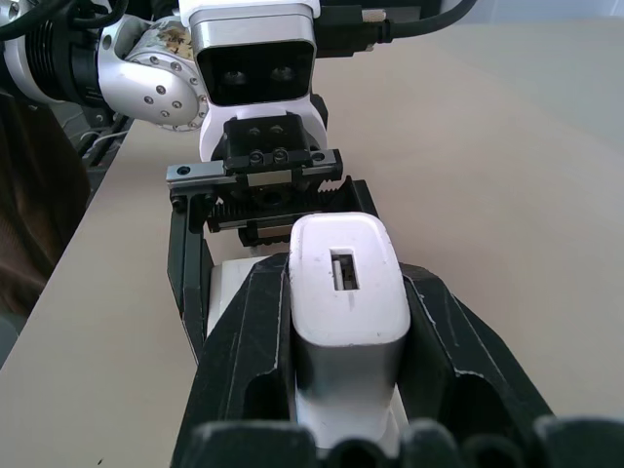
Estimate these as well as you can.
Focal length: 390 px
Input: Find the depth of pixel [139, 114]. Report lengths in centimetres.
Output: 23.2 centimetres
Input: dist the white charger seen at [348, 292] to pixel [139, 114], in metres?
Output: 0.210 metres
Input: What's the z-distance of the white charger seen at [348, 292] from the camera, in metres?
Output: 0.075 metres
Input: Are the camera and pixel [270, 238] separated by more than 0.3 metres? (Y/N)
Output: N
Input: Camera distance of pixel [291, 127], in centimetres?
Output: 16.2 centimetres
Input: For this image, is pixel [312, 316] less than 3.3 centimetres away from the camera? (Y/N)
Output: N
